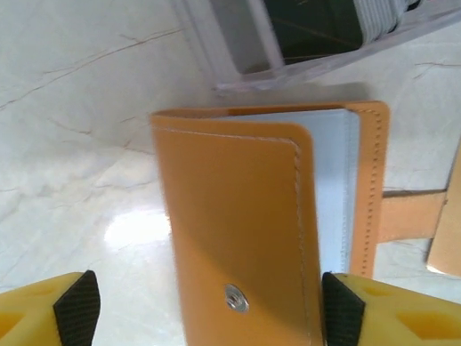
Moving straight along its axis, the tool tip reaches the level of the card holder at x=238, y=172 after 10 mm.
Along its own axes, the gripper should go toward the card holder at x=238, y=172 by 7 mm to the right and 31 mm up.
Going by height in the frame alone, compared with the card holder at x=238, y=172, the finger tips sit lower.
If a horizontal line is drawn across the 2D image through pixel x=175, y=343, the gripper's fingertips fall above it.
